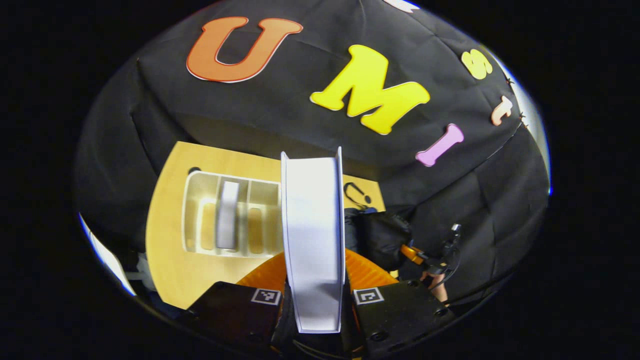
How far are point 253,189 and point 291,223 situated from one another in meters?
0.357

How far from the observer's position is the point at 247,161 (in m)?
0.600

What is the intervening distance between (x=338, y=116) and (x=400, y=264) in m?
0.617

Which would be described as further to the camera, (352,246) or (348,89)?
(352,246)

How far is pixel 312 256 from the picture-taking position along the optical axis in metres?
0.093

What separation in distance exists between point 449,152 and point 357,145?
1.636 ft

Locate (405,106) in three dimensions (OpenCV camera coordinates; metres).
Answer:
(0.299, -0.297, 0.435)

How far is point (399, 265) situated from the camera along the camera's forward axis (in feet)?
1.403

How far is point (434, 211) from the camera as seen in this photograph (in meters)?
0.800

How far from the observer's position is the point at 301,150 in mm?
636

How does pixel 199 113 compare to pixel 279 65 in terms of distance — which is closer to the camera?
pixel 279 65

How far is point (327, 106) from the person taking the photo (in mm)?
452

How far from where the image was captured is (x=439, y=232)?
90.0cm

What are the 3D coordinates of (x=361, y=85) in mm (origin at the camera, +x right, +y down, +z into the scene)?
(127, -328, 379)

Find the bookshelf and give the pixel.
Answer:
(199, 220)

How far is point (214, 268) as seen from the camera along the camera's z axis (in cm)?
33.8

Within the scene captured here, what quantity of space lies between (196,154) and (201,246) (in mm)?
391

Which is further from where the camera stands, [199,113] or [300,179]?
[199,113]
